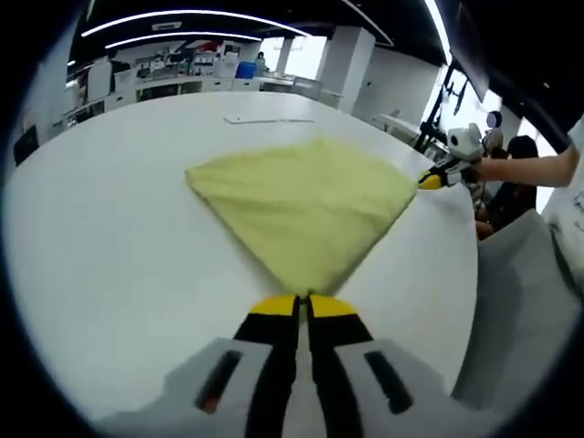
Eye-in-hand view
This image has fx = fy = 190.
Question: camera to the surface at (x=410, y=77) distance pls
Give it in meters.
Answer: 3.333 m

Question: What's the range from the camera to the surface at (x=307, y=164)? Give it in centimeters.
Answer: 30.1 cm

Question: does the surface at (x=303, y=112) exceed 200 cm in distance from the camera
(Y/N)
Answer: N

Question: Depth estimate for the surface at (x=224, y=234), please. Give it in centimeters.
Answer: 16.8 cm

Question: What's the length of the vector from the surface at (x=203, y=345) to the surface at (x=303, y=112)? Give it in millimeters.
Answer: 738 mm

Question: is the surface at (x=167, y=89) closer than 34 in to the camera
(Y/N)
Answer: N

